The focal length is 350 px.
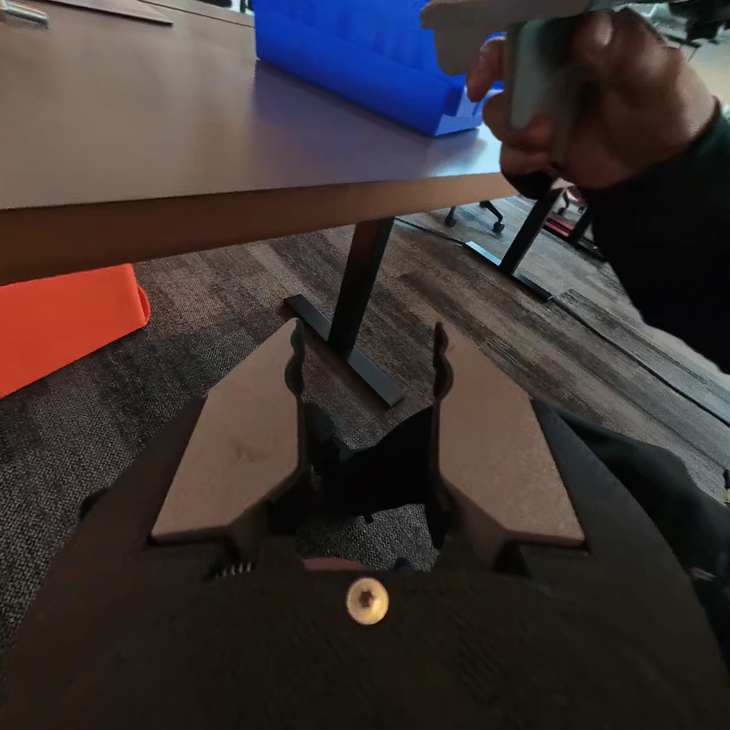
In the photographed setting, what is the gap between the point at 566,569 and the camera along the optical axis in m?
0.058

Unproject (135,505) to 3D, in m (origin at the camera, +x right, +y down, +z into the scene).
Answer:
(-0.043, 0.026, 0.068)

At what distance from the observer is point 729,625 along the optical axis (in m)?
0.219

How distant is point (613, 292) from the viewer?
6.936 ft

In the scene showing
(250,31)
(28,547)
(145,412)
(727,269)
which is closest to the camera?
(727,269)

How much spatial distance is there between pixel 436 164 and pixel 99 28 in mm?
366

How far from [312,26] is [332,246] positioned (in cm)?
129.7

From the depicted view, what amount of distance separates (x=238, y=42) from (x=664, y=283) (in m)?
0.611

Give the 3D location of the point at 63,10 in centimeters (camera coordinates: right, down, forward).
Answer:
(-31.1, -36.9, 36.0)

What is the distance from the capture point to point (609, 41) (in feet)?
0.492

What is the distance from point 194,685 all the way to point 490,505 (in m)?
0.051

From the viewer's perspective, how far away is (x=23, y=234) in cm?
14.3

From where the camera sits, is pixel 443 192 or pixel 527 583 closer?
pixel 527 583

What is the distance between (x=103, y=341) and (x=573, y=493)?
46.11 inches

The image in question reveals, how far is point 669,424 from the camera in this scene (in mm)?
1396

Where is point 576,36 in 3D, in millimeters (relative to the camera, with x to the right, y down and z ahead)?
(92, -143, 147)

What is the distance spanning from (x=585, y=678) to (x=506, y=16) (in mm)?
186

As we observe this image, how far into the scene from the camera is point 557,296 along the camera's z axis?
189.9 centimetres

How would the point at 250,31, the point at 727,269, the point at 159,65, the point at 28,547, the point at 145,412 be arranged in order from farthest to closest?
the point at 145,412 > the point at 28,547 > the point at 250,31 > the point at 159,65 > the point at 727,269

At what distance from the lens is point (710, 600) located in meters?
0.235

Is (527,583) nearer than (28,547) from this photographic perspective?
Yes

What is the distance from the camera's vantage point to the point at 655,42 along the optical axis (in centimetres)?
15.5

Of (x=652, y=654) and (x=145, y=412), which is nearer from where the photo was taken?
(x=652, y=654)
